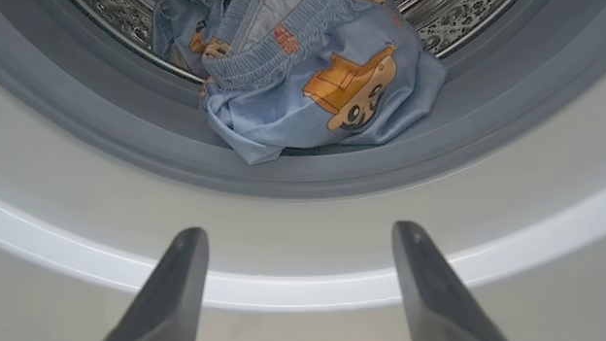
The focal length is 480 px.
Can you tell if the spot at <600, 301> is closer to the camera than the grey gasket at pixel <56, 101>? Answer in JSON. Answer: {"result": false}
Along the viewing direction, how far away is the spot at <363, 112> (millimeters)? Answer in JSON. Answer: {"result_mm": 245}
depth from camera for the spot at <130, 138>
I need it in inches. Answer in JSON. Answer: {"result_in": 8.8}
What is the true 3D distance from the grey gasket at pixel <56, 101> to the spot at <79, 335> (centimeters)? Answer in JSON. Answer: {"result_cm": 16.2}
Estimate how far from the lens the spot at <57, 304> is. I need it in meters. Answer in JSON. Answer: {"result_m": 0.270}
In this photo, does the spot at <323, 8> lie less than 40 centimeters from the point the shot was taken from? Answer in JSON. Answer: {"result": true}
